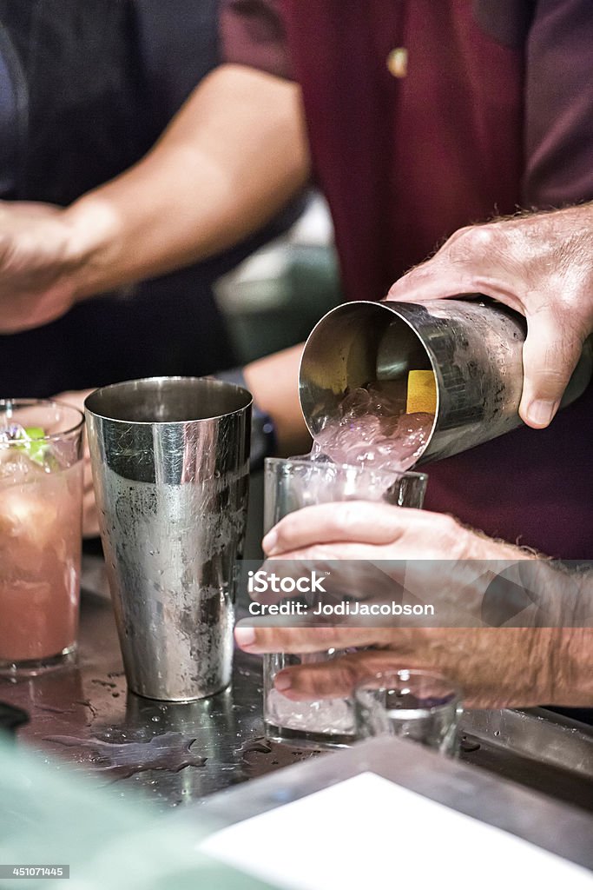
Out of the stainless steel cocktail shaker @ <171, 524> and point <45, 89>, which one is the farther away?
Answer:
Point <45, 89>.
Distance of the stainless steel cocktail shaker @ <171, 524> relative to the clear glass tumbler @ <276, 506> (inches)?
Answer:
2.9 in.
Depth-wise, which is further back, the clear glass tumbler @ <276, 506> or point <319, 61>?
Answer:
Point <319, 61>.
